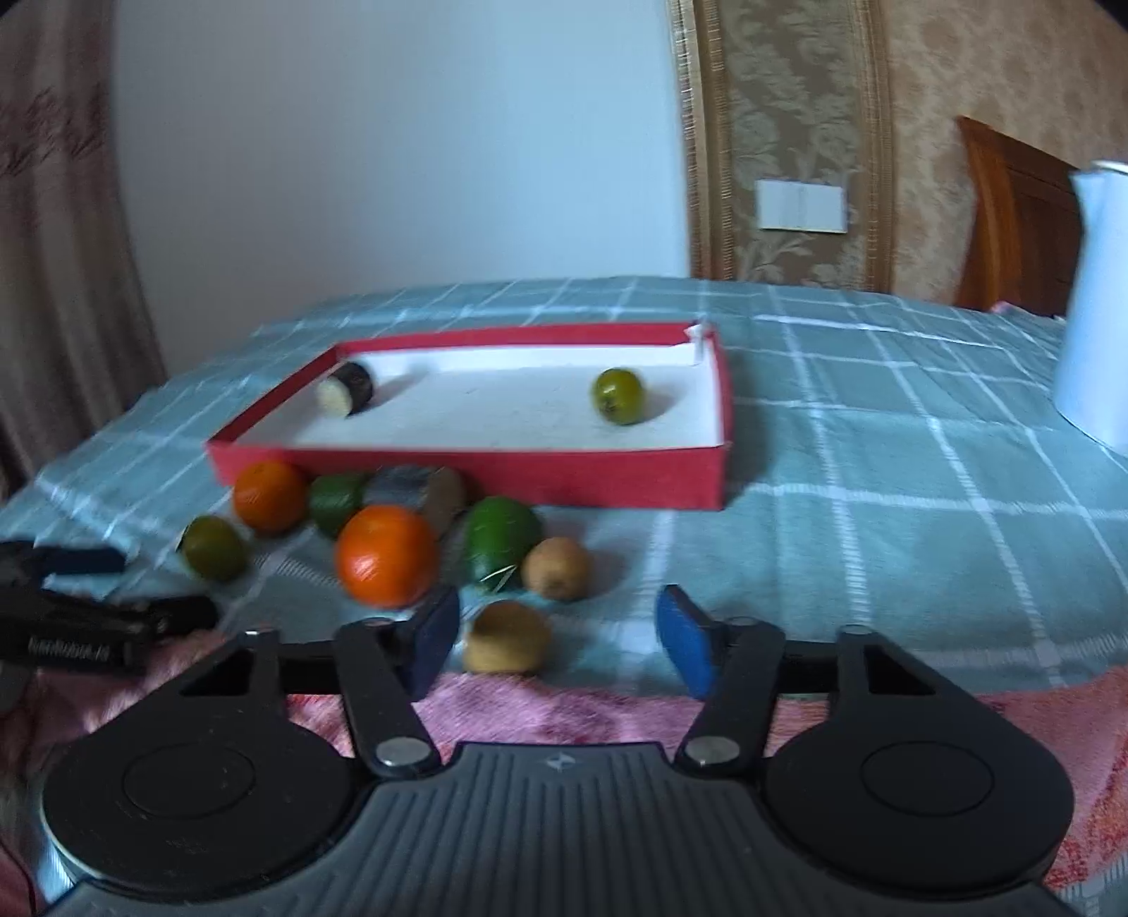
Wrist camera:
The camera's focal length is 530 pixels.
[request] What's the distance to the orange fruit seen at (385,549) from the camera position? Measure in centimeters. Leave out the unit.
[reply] 19.6
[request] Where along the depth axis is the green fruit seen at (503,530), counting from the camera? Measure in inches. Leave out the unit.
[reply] 8.2
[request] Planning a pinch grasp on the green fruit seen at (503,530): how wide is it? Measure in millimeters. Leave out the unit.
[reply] 27
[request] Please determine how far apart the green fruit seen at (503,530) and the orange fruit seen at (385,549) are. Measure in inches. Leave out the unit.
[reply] 1.9
